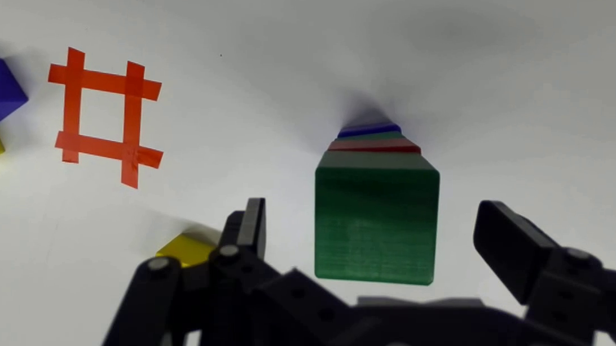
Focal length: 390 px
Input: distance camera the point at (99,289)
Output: Estimated at 41.6 cm.
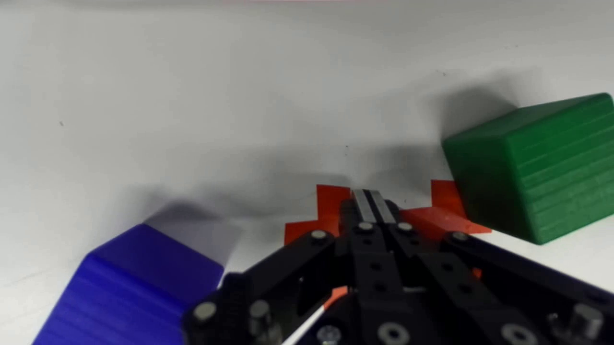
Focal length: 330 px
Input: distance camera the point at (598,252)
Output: Estimated at 19.1 cm.
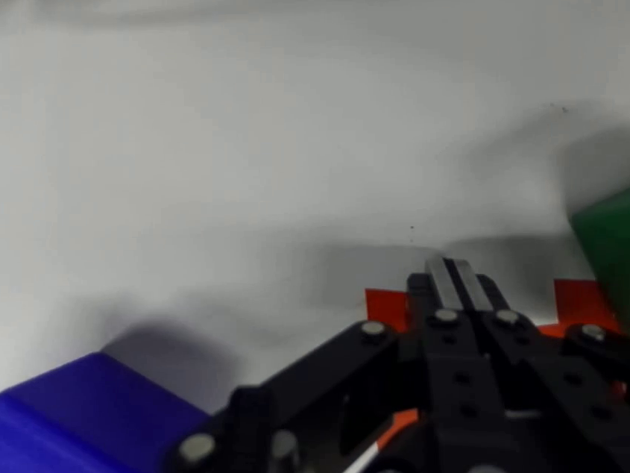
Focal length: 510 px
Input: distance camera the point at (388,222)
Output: Estimated at 17.2 cm.
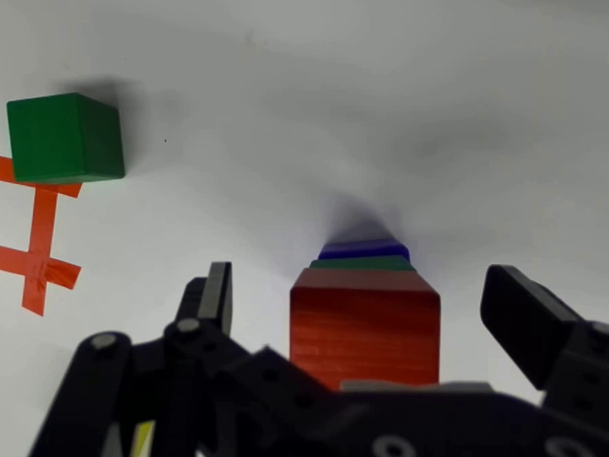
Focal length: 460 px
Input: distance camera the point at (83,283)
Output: Estimated at 32.4 cm.
